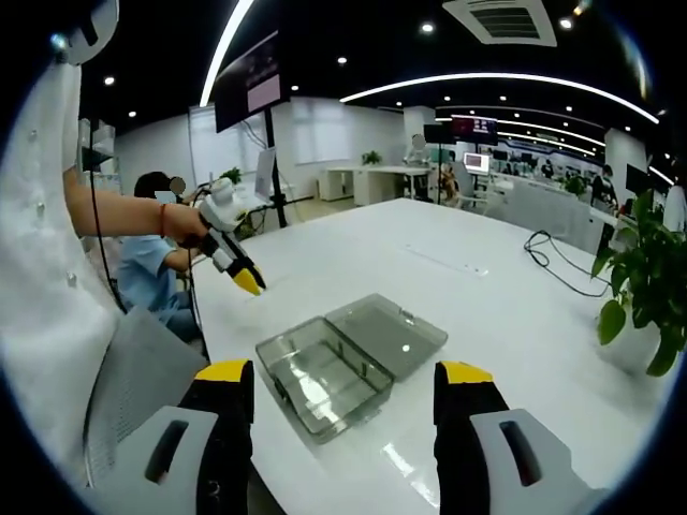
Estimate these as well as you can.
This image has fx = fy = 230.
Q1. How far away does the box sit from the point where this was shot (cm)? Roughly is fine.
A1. 29 cm.

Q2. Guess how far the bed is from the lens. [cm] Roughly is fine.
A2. I can't tell, because I don't see any bed.

